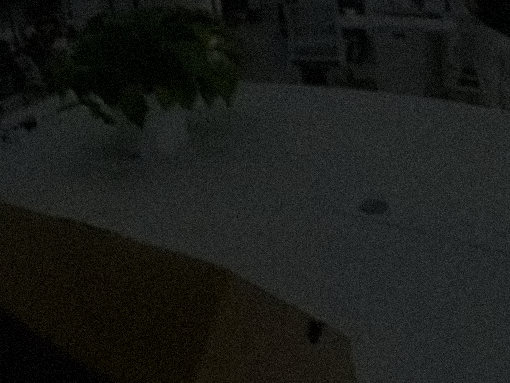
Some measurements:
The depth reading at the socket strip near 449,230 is 462mm.
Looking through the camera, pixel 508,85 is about 2218mm away.
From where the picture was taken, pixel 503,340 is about 303mm away.
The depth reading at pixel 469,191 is 540mm.
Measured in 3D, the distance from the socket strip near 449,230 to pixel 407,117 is 442mm.
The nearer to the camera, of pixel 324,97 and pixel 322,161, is pixel 322,161.
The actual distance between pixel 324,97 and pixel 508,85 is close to 1919mm.
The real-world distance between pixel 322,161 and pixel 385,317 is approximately 359mm.
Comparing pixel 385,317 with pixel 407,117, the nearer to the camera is pixel 385,317.
